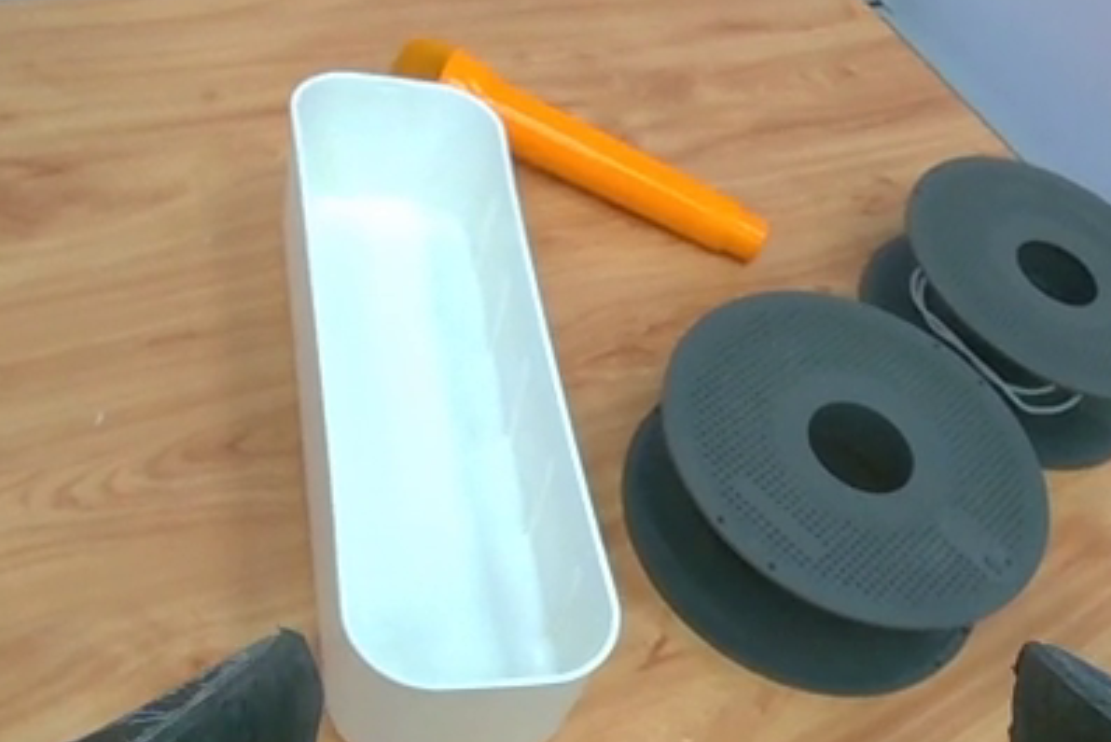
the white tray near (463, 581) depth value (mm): 536
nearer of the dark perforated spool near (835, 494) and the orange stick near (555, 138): dark perforated spool
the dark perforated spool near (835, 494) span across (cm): 18.3
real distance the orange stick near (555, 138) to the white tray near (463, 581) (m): 0.289
